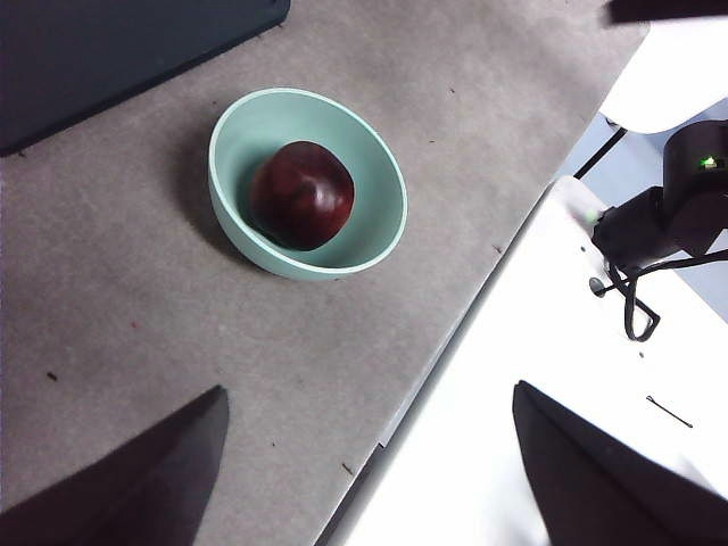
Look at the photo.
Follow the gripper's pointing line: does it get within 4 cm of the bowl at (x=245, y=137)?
No
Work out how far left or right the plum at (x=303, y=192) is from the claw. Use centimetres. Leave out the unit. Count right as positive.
-4.0
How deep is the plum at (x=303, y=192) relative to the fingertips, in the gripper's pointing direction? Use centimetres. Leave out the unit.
17.9
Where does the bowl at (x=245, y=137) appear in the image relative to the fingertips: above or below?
Above
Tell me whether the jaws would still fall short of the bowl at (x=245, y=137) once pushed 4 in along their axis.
Yes
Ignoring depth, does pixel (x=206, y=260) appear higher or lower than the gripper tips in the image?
Higher
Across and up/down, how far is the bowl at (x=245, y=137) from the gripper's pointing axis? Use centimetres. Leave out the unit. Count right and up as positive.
[-7.8, 3.9]
